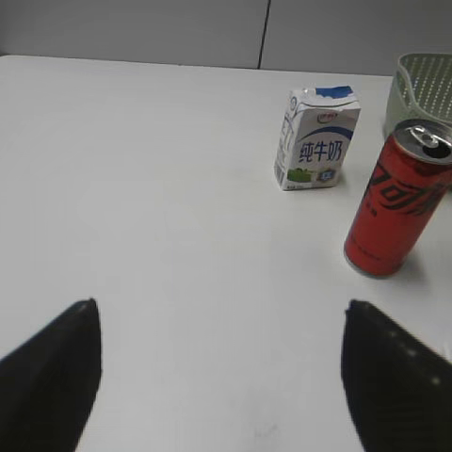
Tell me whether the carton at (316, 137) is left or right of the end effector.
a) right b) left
a)

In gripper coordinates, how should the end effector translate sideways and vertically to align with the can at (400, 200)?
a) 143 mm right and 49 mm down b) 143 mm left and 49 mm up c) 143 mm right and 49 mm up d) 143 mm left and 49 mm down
a)

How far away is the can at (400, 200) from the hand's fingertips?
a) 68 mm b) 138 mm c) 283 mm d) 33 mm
c)

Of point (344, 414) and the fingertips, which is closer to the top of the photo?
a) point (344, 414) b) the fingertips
b)

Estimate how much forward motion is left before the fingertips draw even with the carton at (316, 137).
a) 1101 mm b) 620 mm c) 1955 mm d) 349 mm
d)

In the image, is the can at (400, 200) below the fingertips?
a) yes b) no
b)

